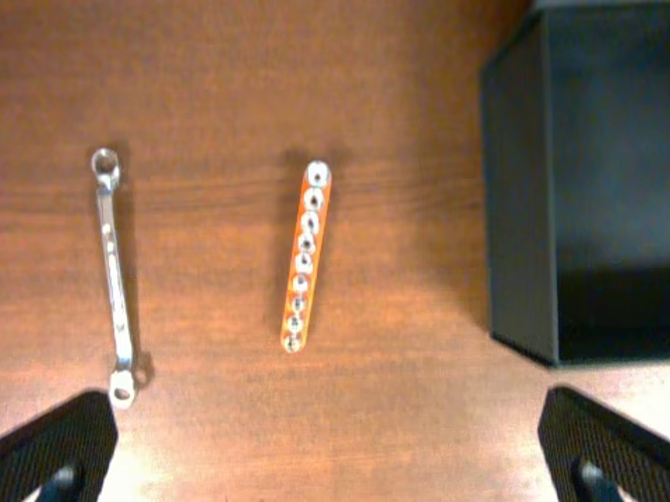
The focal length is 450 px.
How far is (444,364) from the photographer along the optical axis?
305mm

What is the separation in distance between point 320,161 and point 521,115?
124mm

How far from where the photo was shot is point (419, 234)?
303 mm

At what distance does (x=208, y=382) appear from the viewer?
0.30m

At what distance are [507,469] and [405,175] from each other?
0.21 m

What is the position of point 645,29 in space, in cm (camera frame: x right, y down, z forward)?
(16.8, -12.0, 24.4)

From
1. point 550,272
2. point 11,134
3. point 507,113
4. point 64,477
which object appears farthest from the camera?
point 11,134

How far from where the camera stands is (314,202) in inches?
11.30

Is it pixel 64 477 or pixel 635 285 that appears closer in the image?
pixel 64 477

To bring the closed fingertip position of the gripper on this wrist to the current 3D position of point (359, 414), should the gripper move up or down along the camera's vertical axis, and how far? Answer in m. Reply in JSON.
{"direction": "down", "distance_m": 0.076}

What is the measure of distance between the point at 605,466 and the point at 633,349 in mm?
209

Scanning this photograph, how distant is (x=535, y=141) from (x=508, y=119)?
0.04m

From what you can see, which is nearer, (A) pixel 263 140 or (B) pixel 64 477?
(B) pixel 64 477

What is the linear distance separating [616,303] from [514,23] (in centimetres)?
20.0

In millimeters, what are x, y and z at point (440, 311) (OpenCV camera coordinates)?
(70, 41, 304)

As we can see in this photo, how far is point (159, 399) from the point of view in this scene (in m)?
0.30

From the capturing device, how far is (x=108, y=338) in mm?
300

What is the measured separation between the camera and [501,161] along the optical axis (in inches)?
10.77

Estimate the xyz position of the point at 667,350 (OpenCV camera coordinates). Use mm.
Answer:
(173, 52, 235)

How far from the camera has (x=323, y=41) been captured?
29.9cm

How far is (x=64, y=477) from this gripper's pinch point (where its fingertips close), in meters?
0.05

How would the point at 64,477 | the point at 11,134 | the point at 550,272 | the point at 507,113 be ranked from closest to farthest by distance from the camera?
1. the point at 64,477
2. the point at 550,272
3. the point at 507,113
4. the point at 11,134

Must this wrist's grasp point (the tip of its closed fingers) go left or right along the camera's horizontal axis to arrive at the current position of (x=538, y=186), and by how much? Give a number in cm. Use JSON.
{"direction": "right", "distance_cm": 10.3}

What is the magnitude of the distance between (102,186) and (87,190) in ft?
0.05

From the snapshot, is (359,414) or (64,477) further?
(359,414)

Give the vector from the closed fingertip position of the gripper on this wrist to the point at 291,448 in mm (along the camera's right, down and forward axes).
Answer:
(-28, 99, 209)

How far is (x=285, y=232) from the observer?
30.1 centimetres
